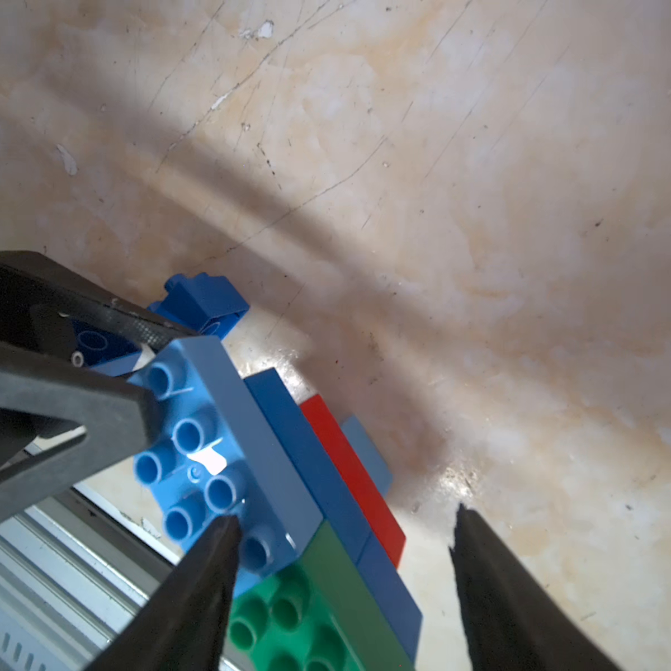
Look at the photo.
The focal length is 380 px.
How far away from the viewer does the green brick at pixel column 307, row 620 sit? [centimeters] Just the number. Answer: 10
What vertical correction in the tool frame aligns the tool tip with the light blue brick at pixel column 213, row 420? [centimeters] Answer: 2 up
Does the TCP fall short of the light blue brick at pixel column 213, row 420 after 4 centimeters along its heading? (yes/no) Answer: no
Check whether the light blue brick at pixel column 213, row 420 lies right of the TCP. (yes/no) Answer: no
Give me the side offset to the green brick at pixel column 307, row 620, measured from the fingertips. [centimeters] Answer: 1 to the left
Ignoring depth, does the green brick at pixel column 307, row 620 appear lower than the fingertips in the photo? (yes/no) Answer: yes
